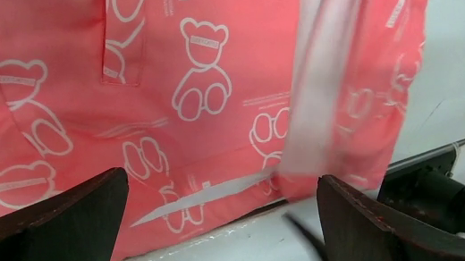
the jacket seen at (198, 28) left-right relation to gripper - left
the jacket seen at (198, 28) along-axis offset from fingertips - 9.3 centimeters
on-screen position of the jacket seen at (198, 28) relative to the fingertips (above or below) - above
